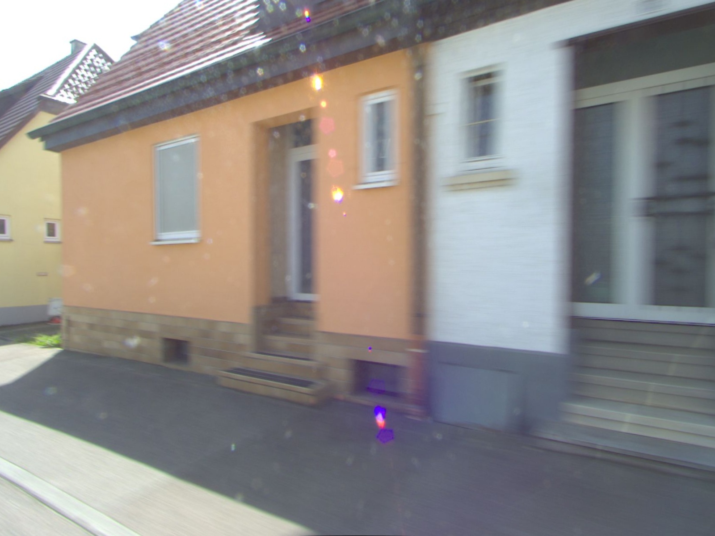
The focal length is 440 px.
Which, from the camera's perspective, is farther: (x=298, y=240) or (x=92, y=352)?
(x=92, y=352)

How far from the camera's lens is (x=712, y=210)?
3680 mm

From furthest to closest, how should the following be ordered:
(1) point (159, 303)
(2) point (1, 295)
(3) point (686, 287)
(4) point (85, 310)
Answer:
(2) point (1, 295) > (4) point (85, 310) > (1) point (159, 303) > (3) point (686, 287)

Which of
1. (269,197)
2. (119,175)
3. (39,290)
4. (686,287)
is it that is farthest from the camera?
(39,290)

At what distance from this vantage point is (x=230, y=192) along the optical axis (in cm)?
571

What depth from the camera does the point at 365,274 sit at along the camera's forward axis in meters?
4.63

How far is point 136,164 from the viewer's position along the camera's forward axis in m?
6.87

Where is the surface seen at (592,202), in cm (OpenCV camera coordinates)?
(224, -60, 422)

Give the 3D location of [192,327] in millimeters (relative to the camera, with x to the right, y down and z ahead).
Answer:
(-2316, 803, 6118)

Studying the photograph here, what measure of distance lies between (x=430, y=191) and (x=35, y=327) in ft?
38.0

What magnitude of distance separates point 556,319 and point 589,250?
0.98 m

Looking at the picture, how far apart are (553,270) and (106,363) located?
21.2ft

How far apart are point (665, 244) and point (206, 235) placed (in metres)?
5.23

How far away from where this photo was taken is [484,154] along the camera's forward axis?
13.4 ft

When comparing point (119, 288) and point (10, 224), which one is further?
point (10, 224)

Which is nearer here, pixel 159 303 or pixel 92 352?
pixel 159 303

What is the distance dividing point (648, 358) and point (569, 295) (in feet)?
2.92

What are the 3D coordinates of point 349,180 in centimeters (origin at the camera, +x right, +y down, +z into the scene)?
(-9, -91, 472)

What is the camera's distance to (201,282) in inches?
239

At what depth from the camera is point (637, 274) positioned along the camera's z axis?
400 centimetres

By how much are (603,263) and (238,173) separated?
14.0 ft

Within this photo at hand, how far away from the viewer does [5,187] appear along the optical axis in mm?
12108

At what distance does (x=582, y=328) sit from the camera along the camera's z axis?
419 cm
